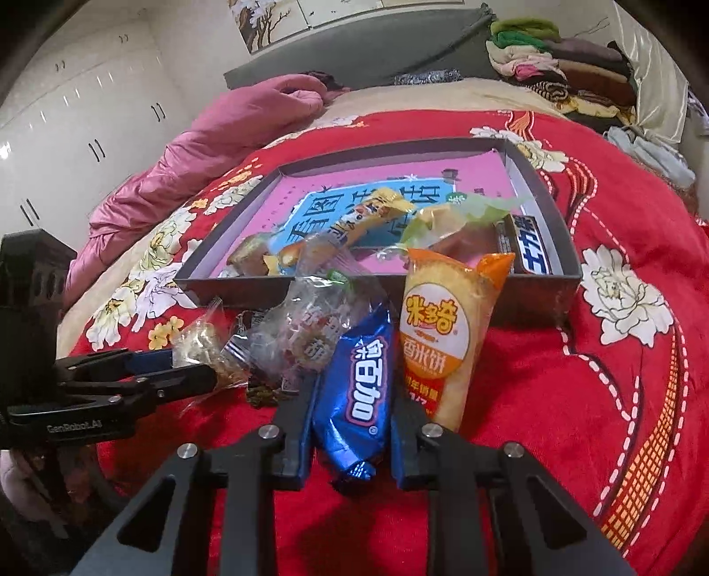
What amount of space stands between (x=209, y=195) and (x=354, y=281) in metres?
0.447

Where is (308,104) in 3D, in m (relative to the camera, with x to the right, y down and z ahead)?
(-0.162, -0.770, 0.797)

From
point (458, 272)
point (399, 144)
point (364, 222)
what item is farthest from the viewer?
point (399, 144)

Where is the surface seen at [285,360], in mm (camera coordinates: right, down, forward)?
(-31, 24, 124)

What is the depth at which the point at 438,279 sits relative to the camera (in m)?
0.098

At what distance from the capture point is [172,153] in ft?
1.882

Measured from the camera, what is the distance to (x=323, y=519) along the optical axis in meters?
0.100

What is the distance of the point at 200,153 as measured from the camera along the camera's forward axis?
60.0cm

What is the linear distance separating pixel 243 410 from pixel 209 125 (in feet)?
2.678

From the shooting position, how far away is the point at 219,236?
262 millimetres

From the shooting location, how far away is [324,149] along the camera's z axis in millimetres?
431

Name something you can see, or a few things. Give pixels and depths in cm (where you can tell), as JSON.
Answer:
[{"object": "clear-wrapped pastry", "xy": [200, 346]}, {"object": "orange rice-cracker pack", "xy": [448, 337], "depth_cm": 9.5}, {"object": "blue snack pack", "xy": [359, 390], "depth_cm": 8.9}, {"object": "dark shallow box", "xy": [550, 293], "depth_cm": 10.9}, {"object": "pink quilt", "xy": [200, 146], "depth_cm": 59.1}]

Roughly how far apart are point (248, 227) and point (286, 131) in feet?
2.379

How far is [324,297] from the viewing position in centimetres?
12.3

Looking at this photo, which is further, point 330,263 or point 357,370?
point 330,263

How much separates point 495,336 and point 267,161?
0.531 meters

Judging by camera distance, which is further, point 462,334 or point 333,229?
point 333,229

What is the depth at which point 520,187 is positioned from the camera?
192mm
